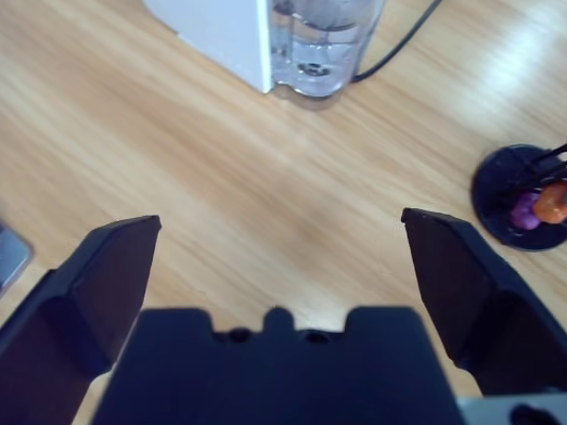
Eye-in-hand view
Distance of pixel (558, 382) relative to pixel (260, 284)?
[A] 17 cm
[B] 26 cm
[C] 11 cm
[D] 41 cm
[B]

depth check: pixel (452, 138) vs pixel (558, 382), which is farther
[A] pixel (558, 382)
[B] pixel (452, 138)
[B]

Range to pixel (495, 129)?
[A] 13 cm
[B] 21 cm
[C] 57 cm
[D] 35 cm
[D]

